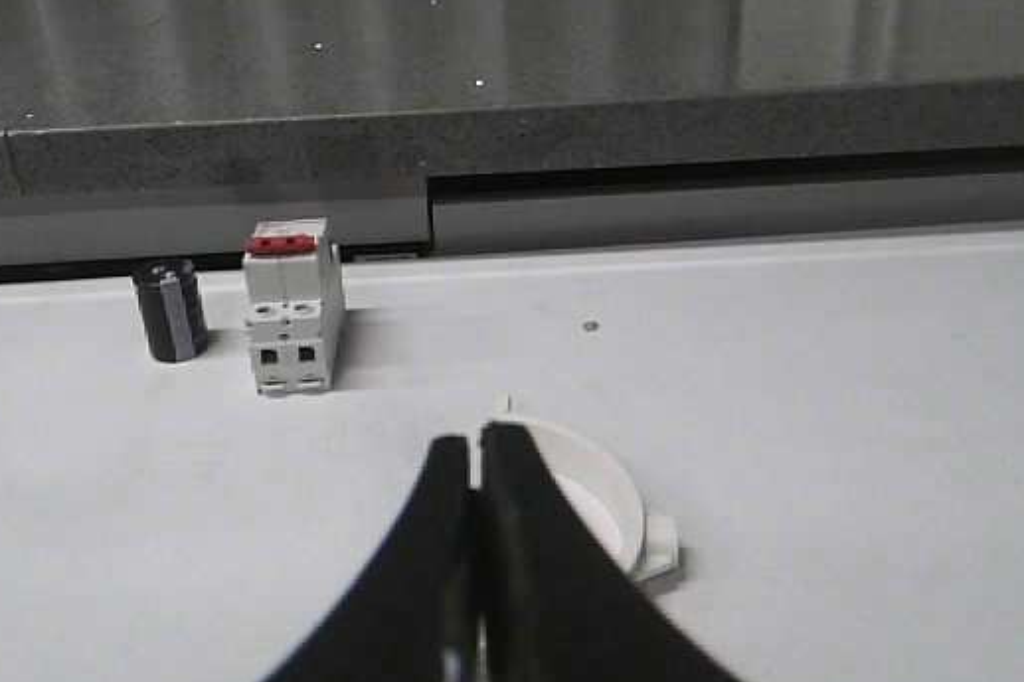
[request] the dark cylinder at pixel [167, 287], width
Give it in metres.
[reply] 0.028 metres
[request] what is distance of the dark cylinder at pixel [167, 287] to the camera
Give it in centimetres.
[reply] 47.2 centimetres
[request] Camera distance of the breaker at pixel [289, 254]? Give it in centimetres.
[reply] 44.8 centimetres
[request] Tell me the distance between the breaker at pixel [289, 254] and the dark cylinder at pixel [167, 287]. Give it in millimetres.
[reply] 70 millimetres
